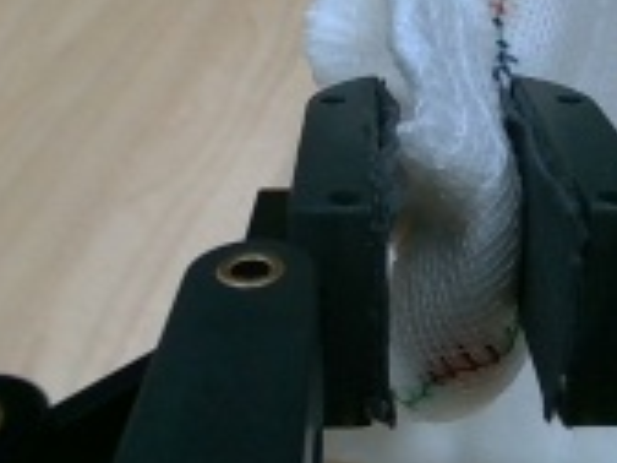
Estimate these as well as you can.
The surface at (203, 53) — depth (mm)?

Close to 264 millimetres.

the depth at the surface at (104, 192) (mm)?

The depth is 244 millimetres.

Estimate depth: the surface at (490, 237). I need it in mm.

I'd say 96 millimetres.

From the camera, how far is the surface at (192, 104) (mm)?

254 millimetres from the camera.

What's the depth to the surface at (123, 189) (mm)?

Roughly 243 millimetres from the viewpoint.

